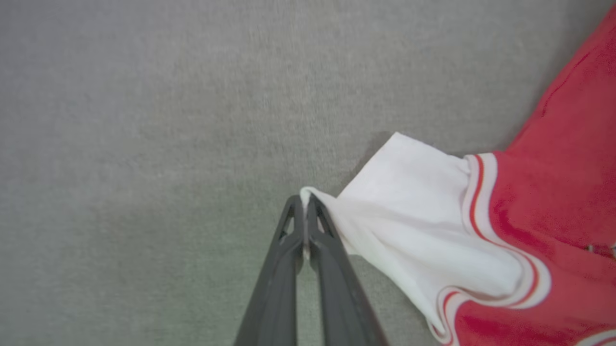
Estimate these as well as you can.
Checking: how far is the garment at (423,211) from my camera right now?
0.135 m
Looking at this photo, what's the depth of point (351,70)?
0.164 m
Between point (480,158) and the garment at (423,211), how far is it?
0.049 m
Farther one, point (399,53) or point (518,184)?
point (399,53)
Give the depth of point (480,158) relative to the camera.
0.140 m
